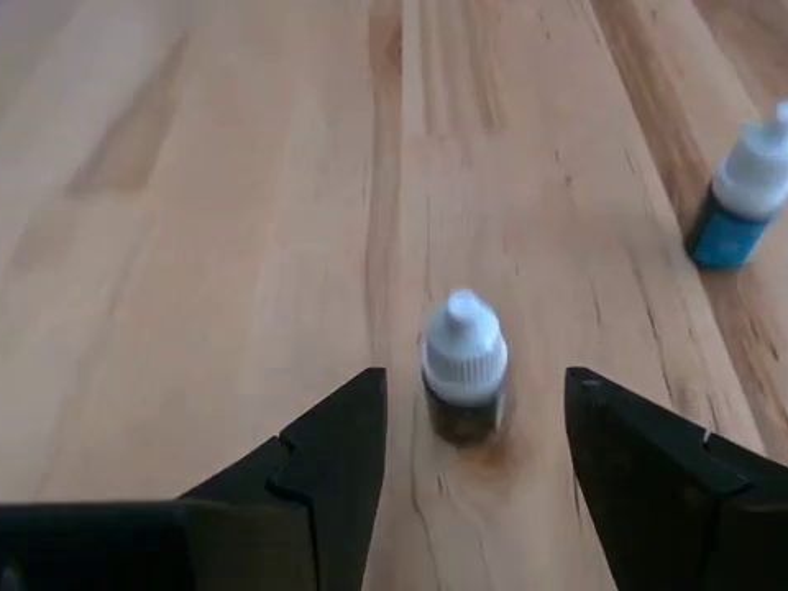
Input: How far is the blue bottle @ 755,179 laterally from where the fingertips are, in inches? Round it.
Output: 3 inches to the right, roughly.
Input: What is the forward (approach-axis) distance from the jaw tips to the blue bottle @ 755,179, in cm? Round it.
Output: 4 centimetres in the pointing direction.
